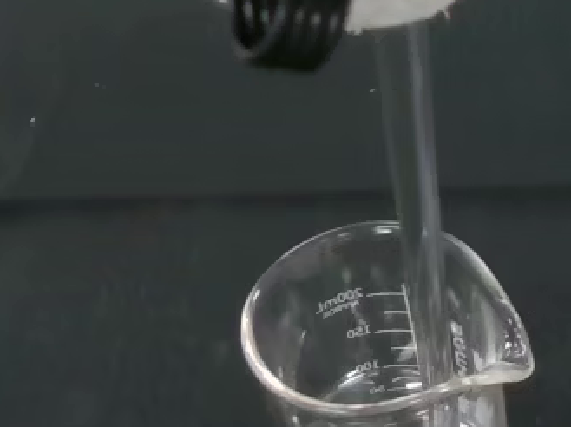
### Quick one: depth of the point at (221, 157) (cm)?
It's roughly 50.0 cm from the lens.

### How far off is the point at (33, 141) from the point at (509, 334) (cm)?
About 33.4 cm, straight-line.

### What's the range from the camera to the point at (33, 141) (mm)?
It's 541 mm away.

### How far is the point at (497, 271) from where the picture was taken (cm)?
It's about 41.5 cm away.

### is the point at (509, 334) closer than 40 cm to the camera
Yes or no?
yes

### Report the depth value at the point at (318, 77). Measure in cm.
I'd estimate 53.2 cm.

